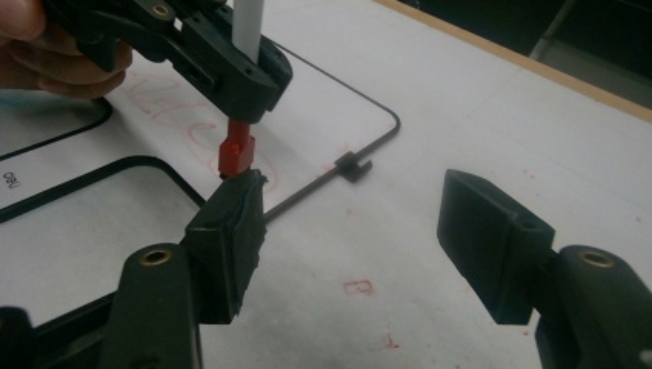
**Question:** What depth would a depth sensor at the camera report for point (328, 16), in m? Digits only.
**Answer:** 0.387

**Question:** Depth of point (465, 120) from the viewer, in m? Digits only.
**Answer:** 0.279

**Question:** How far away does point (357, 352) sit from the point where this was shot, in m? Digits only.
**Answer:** 0.140

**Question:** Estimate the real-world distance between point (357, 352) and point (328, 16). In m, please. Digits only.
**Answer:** 0.363

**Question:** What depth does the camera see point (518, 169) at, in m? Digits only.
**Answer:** 0.246

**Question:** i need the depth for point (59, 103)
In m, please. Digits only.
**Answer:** 0.213

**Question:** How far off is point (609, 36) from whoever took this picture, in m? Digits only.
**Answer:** 1.189

